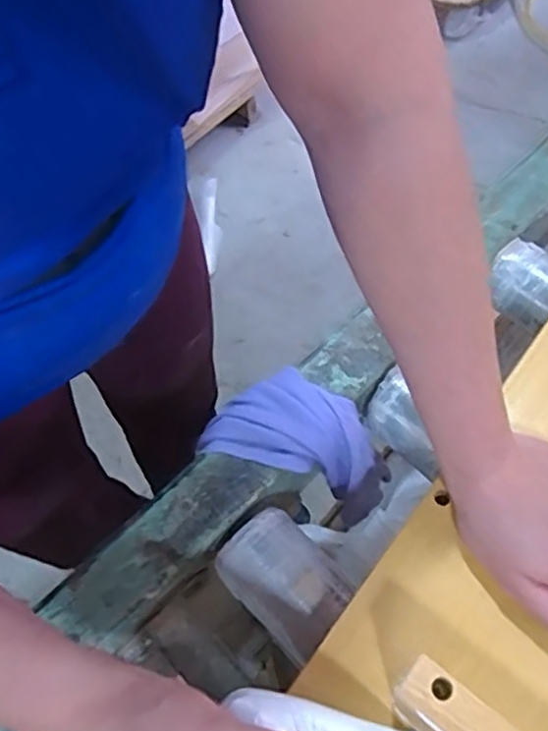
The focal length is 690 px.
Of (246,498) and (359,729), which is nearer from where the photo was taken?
(359,729)

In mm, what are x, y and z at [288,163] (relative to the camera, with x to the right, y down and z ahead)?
(33, -462, 1539)

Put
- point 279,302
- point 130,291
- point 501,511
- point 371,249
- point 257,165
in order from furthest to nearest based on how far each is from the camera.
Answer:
1. point 257,165
2. point 279,302
3. point 130,291
4. point 501,511
5. point 371,249

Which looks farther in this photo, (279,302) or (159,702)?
(279,302)

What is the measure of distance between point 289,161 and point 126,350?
0.969 metres

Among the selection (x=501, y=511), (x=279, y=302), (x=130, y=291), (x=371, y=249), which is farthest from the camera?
(x=279, y=302)

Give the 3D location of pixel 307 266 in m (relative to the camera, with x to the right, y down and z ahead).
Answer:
(0.072, -0.208, 1.428)

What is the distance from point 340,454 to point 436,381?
0.148 meters

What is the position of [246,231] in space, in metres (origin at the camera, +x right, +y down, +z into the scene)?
(-0.061, -0.295, 1.491)

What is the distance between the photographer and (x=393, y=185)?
0.293 meters

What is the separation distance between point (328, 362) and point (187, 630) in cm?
20.8

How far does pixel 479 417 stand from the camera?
0.372 meters

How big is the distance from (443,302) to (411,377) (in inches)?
2.24

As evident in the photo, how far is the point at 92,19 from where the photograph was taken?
0.704 ft

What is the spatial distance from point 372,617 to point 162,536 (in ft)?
0.495

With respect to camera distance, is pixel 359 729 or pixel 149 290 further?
pixel 149 290

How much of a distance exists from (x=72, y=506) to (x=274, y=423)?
30.0 centimetres

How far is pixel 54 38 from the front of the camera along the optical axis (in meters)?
0.217

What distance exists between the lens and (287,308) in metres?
1.378

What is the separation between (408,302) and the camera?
1.082 ft

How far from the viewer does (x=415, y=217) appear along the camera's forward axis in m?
0.300

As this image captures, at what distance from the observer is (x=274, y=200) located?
1.524 metres

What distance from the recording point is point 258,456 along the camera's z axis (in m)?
0.481
